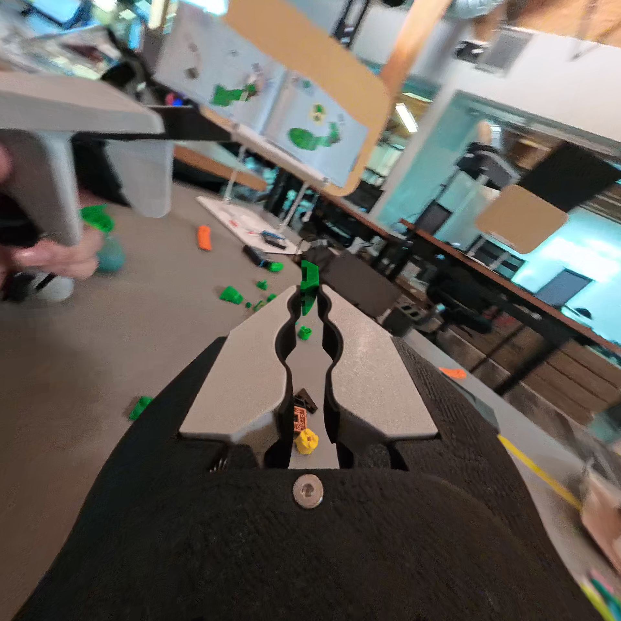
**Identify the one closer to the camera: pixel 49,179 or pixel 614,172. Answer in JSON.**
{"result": "pixel 49,179"}

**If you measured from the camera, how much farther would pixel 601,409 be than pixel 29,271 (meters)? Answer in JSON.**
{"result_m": 2.631}

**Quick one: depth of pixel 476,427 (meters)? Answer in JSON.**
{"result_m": 0.065}

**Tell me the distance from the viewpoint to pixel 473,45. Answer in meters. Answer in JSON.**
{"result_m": 2.971}

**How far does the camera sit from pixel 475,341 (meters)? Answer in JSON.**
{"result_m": 3.403}

